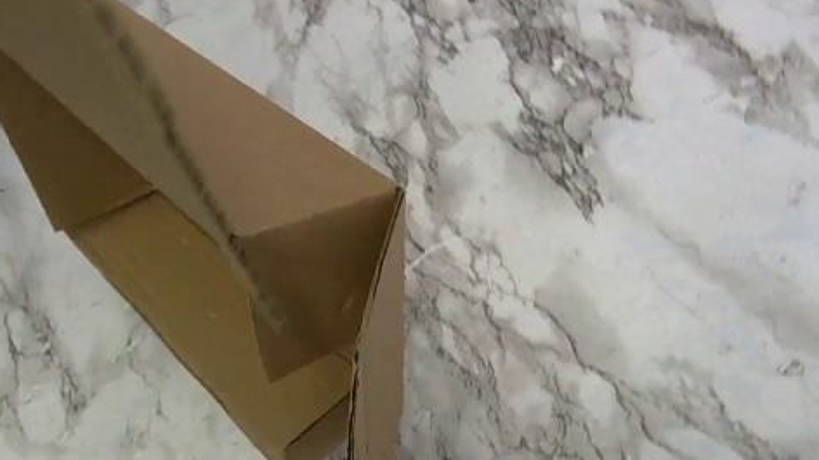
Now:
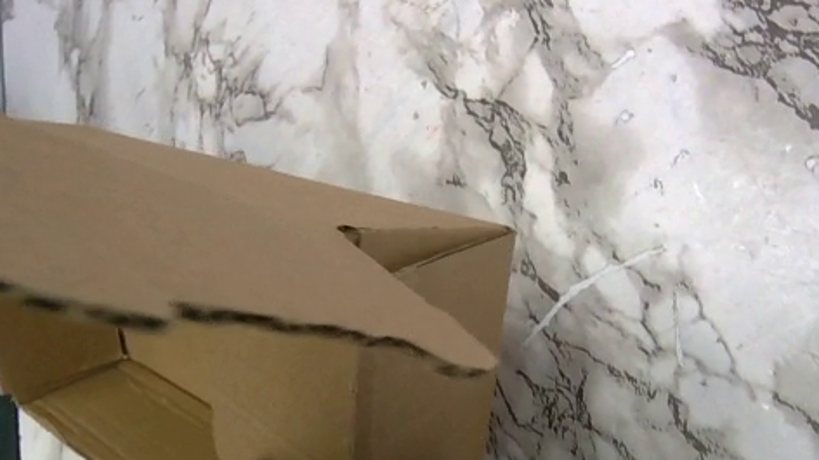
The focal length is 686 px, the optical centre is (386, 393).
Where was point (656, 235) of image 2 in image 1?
[480, 224]
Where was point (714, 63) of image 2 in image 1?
[513, 146]
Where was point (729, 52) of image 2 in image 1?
[521, 142]
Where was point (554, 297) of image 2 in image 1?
[421, 251]
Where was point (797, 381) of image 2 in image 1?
[545, 296]
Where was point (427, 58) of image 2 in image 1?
[346, 108]
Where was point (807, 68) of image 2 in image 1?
[555, 157]
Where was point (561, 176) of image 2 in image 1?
[429, 188]
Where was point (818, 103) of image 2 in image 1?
[559, 173]
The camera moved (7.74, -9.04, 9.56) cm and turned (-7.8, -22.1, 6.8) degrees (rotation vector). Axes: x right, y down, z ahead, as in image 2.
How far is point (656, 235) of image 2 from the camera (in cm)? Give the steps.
In image 1: (480, 224)
Lens distortion: small
With the camera's turn undone = (480, 224) rotated by (7.8, 22.1, -6.8) degrees = (760, 58)
Shift in y = 58 − 235 = -177 px
Pixels from centre = 58 − 393 = -335 px
Depth = (focal length × move down − pixels from centre × move ahead) ÷ shift = (686 × (-9.04) − (-335) × 9.56) ÷ (-177) = (-6201.44 − (-3202.6)) ÷ (-177) = -2998.84 ÷ (-177) = 16.9 cm
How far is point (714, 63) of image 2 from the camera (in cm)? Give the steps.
In image 1: (513, 146)
Lens distortion: small
With the camera's turn undone = (513, 146) rotated by (7.8, 22.1, -6.8) degrees = (799, -53)
Shift in y = -53 − 63 = -116 px
Pixels from centre = -53 − 393 = -446 px
Depth = (focal length × move down − pixels from centre × move ahead) ÷ shift = (686 × (-9.04) − (-446) × 9.56) ÷ (-116) = (-6201.44 − (-4263.76)) ÷ (-116) = -1937.68 ÷ (-116) = 16.7 cm
